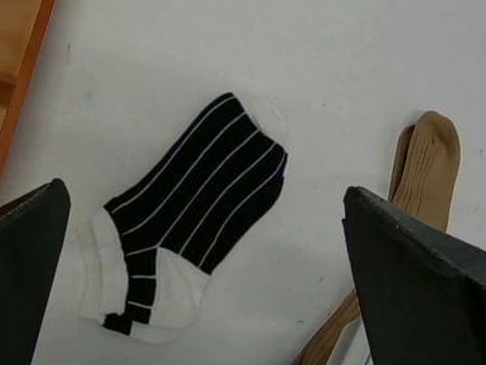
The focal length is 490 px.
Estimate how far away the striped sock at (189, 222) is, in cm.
34.7
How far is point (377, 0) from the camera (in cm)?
50.5
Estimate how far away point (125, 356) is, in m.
0.316
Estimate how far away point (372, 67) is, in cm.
48.0
